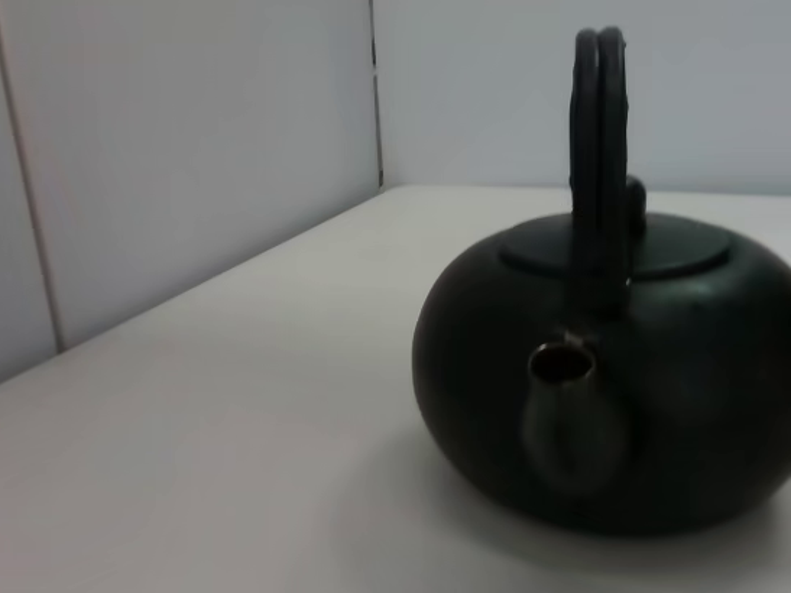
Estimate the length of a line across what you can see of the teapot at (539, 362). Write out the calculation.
Physical size ≈ 11.7 cm
Edge pixels: (434, 439), (723, 229)
Apparent size = sqrt((723 - 434)^2 + (439 - 229)^2) = 357 px
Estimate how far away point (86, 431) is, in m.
0.394
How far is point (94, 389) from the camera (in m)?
0.439
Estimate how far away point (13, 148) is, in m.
0.451
